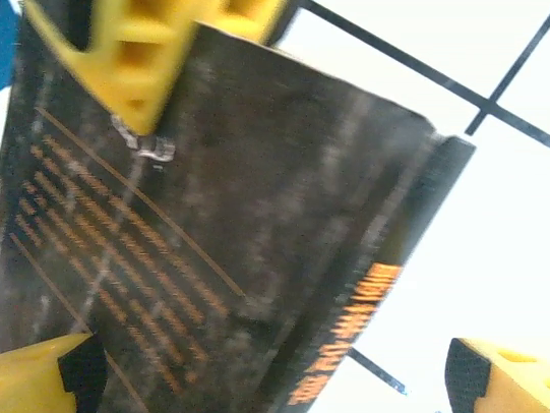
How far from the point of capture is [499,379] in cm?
7.4

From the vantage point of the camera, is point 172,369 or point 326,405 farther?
point 326,405

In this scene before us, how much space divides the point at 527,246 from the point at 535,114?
4.4 cm

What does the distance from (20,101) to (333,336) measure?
0.139 metres

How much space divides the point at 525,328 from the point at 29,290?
179 millimetres

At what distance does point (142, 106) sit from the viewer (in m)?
0.096

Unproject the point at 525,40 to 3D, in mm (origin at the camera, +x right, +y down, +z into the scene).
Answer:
(81, -54, 130)

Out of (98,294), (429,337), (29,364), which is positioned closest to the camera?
(29,364)

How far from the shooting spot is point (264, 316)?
86 millimetres

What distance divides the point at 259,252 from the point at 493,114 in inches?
3.89

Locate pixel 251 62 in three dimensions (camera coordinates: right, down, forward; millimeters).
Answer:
(-5, -30, 83)

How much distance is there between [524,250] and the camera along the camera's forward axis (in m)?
0.136

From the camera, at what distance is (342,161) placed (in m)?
0.073

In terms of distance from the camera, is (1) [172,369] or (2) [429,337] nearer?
(1) [172,369]

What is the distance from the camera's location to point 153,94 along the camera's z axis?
0.093 metres

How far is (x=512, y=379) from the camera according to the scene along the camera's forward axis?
70mm

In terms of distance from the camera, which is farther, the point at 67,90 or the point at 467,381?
the point at 67,90

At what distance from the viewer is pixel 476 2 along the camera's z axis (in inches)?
5.22

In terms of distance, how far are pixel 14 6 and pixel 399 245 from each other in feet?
0.624

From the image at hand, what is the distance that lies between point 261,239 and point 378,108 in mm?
36

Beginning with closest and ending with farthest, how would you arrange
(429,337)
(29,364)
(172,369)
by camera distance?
(29,364) → (172,369) → (429,337)

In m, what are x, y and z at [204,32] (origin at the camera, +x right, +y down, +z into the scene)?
(-0.015, -0.037, 0.085)

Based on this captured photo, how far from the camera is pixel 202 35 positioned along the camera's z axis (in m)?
0.086
